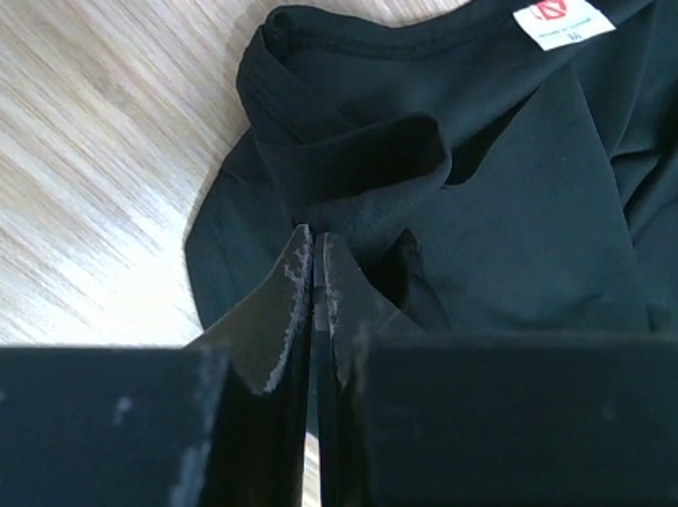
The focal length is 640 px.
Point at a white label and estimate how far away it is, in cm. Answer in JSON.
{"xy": [563, 20], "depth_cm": 23.2}
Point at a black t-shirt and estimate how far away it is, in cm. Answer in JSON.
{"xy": [646, 174], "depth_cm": 28.6}
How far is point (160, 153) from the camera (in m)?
0.21
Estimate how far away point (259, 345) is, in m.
0.09
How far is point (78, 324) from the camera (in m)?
0.21
